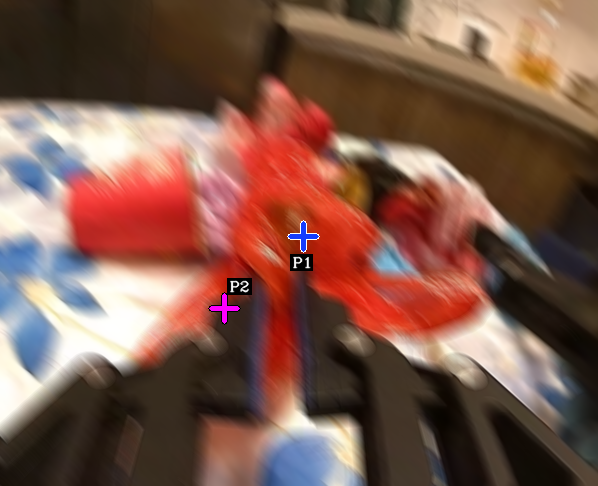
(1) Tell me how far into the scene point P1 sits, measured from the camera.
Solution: That's 12.8 cm.
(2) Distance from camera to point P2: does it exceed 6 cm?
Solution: yes
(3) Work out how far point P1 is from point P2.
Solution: Around 4.2 cm.
